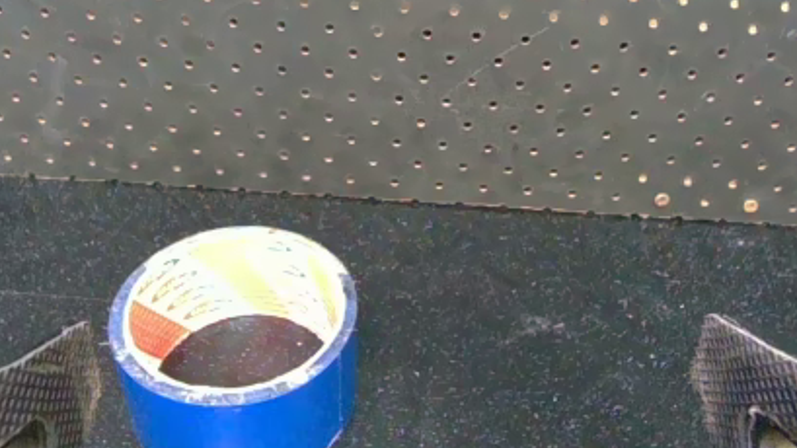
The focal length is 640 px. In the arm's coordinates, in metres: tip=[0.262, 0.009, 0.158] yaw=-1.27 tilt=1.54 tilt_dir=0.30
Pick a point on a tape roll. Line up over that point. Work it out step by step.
Tape roll: at (234, 310)
Where the gripper would land: below the image
Gap right in the image: about -0.071 m
Gap up in the image: about 0.142 m
Image right, in the arm's axes = (cos(yaw), sin(yaw)) = (cos(-1.27), sin(-1.27)) = (0.296, -0.955)
Image up, in the arm's axes = (-sin(yaw), cos(yaw)) = (0.955, 0.296)
Move = gap right * image right + gap up * image up = -0.071 * (0.296, -0.955) + 0.142 * (0.955, 0.296) = (0.115, 0.110) m
Goal = tip + move = (0.262, 0.009) + (0.115, 0.110) = (0.377, 0.119) m
Distance to move = sqrt(0.115^2 + 0.110^2) = 0.159 m
Lined up already (within 0.02 m)? 0.159 >= 0.02, so no
